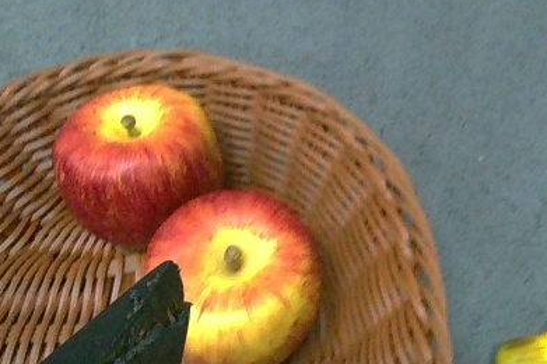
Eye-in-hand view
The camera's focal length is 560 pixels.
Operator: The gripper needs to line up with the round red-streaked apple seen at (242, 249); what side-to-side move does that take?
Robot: 5.2 cm left
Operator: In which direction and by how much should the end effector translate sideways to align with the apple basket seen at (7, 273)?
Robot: 17.3 cm left
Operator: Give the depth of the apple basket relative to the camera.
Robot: about 26.0 cm
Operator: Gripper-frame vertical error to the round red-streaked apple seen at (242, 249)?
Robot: 6.9 cm down
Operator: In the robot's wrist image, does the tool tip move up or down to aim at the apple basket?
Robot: down
